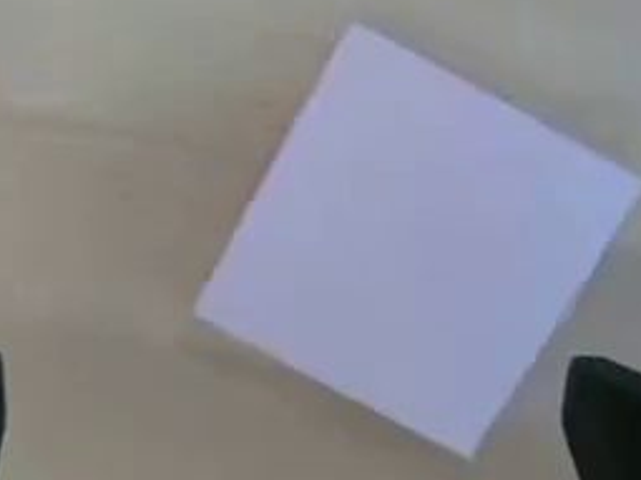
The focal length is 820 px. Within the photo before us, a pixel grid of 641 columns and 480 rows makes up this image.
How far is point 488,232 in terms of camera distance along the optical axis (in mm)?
196

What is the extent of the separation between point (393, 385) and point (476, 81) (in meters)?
0.074

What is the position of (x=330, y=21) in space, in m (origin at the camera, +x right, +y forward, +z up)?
(0.002, 0.188, 0.049)

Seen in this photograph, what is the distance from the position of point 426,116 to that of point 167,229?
0.214 feet

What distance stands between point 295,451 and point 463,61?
10.1 cm

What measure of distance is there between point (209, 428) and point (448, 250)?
0.073m

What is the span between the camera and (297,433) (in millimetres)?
205

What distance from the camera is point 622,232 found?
7.89 inches

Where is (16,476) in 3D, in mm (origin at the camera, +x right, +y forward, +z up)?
(-79, 203, -61)

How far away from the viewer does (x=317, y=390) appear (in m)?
0.204

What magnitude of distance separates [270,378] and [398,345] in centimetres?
3.2

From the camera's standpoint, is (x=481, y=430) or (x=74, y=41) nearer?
(x=74, y=41)

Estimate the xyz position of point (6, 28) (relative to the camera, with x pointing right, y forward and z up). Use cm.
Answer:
(-7.3, 18.3, 4.9)

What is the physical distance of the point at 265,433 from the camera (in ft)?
0.671

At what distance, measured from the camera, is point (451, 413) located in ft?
0.672

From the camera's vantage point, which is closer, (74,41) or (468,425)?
(74,41)

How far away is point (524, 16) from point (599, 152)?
0.035 meters

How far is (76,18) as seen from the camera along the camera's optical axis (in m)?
0.184

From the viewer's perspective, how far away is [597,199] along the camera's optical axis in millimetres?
196

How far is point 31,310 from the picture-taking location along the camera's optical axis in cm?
19.5
